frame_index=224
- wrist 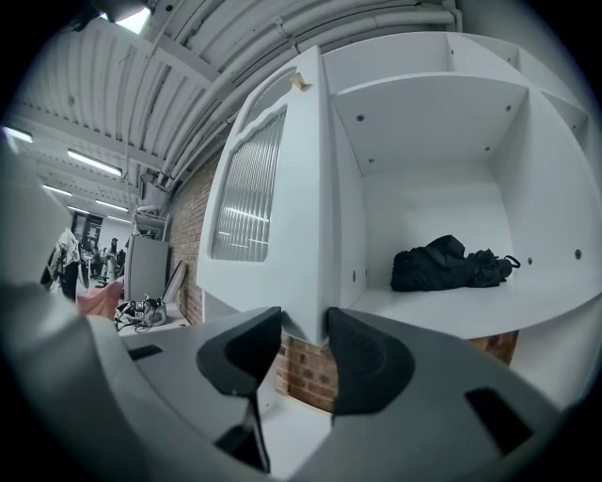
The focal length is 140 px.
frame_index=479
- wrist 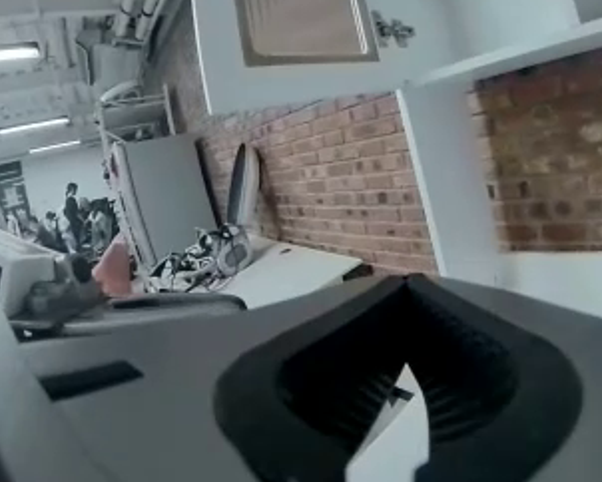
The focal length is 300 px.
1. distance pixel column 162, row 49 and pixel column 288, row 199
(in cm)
238.3 centimetres.
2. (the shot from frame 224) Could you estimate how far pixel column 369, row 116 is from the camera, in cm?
19.7 centimetres.
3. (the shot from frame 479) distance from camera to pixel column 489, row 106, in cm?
55.7 centimetres.
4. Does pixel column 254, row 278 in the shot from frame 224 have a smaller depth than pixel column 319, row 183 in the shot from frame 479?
Yes.
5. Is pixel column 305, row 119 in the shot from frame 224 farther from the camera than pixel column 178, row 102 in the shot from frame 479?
No.
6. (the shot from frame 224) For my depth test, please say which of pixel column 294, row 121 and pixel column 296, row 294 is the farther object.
Pixel column 294, row 121.
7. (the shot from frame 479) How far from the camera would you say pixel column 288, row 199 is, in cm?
151.7 centimetres.
